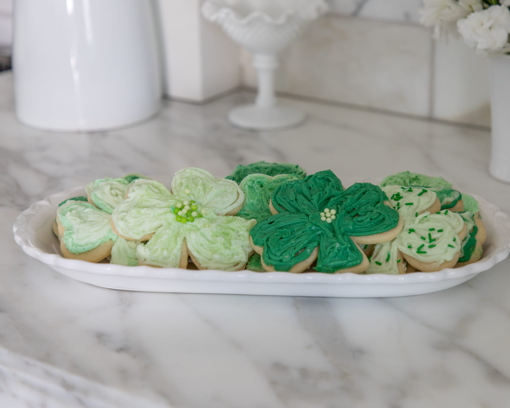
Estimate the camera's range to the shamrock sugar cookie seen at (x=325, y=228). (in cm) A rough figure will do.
52
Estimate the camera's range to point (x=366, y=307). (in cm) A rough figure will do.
53
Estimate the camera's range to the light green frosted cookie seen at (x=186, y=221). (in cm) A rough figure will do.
54
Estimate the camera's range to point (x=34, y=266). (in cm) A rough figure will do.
58
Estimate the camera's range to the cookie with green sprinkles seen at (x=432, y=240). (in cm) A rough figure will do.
52
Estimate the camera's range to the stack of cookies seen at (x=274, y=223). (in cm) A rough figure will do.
53
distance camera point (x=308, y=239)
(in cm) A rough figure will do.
52
